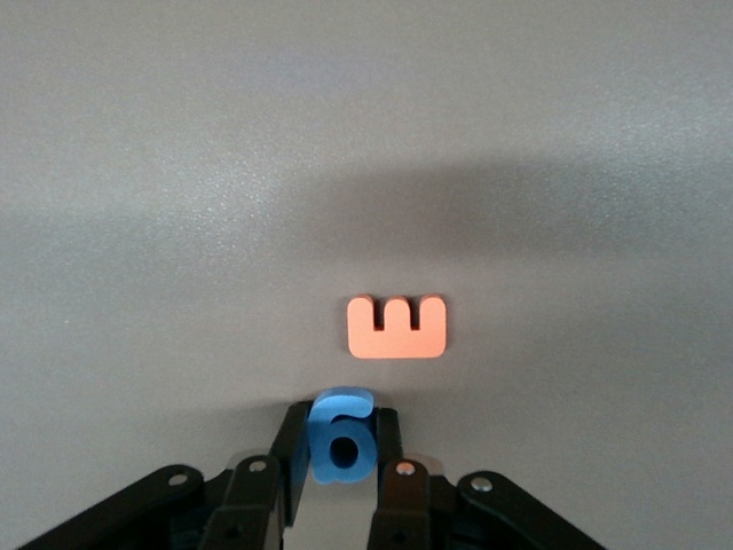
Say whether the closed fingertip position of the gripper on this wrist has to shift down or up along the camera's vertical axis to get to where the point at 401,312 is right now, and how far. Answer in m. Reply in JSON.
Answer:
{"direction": "up", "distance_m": 0.052}

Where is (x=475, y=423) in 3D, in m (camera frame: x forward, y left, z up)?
(0.156, -0.037, -0.051)

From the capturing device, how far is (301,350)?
15.4cm

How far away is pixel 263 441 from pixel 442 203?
10.6cm

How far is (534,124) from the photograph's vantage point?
13.9cm

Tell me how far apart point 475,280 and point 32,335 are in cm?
15.8

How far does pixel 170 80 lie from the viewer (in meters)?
0.141

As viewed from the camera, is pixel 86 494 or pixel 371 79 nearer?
pixel 371 79

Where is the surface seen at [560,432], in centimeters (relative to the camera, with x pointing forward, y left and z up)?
(15.6, -6.7, -5.4)

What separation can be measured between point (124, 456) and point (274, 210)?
0.109 m

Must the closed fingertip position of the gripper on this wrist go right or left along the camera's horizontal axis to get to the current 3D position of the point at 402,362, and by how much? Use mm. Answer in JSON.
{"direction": "right", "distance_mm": 22}

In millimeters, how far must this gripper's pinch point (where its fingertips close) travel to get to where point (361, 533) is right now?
34

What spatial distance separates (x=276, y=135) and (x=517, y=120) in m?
0.077

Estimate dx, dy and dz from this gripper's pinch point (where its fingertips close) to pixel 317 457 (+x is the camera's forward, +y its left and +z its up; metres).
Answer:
(-0.014, 0.007, 0.002)

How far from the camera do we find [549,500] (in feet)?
0.526

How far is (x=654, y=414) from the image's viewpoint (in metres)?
0.153

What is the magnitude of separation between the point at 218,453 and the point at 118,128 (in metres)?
0.118

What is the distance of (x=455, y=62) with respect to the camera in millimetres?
137

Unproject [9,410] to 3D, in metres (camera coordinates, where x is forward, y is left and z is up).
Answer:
(0.163, 0.134, -0.048)

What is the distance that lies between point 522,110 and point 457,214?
3.8 centimetres

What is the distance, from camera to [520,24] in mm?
134

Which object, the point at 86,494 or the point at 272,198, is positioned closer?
the point at 272,198

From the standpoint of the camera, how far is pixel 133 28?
0.456ft

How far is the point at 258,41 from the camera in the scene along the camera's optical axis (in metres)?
0.138

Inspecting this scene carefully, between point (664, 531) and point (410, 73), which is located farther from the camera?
point (664, 531)
